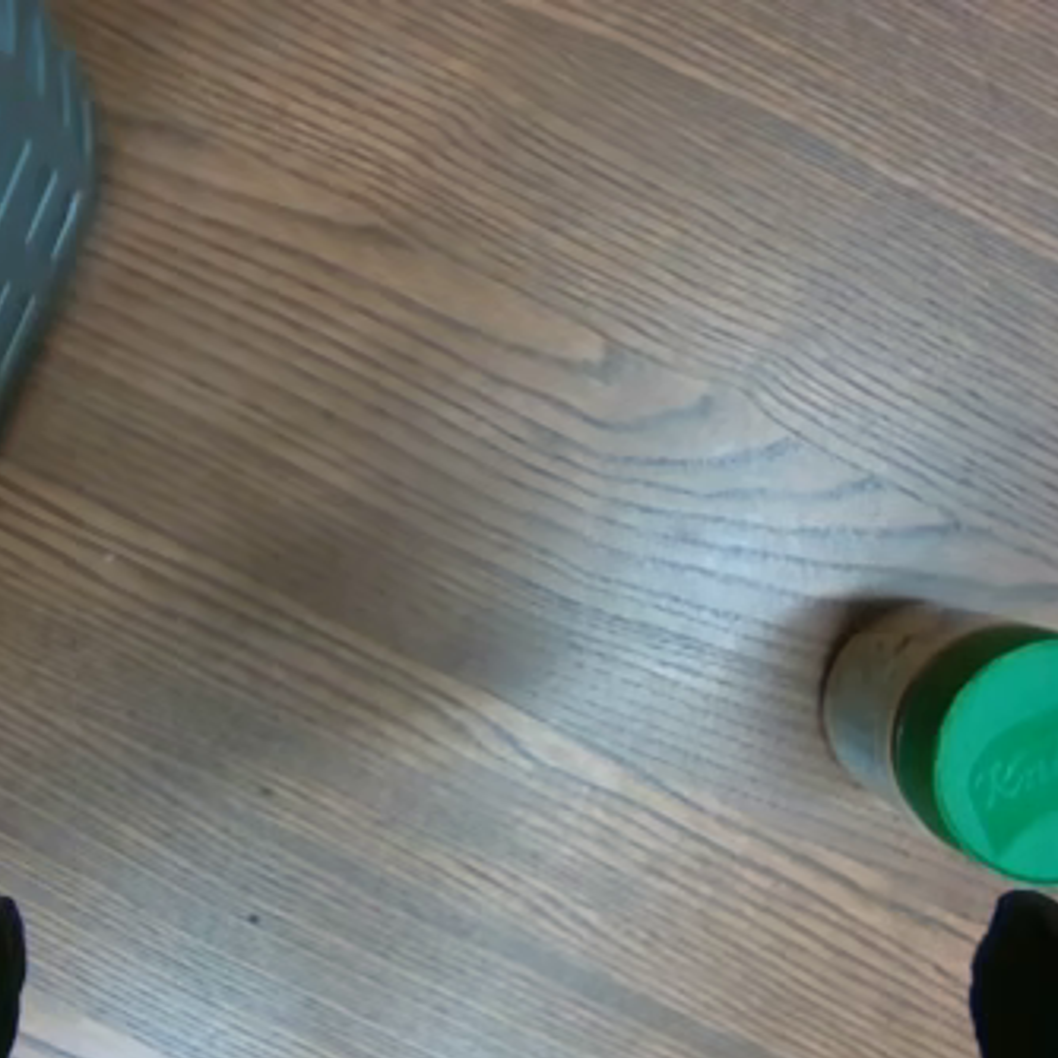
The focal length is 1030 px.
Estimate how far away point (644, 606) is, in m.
0.34
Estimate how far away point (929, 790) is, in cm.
26.5
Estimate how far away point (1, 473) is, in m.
0.34
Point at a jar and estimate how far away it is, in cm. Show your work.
Pixel: (999, 723)
Edge pixels: (947, 843), (1053, 630)
Apparent size = sqrt((1053 - 947)^2 + (843 - 630)^2) = 238 px
Physical size: about 6.1 cm
Distance from the camera = focal length * physical size / apparent size = 1030 * 6.1 / 238 = 26.4 cm
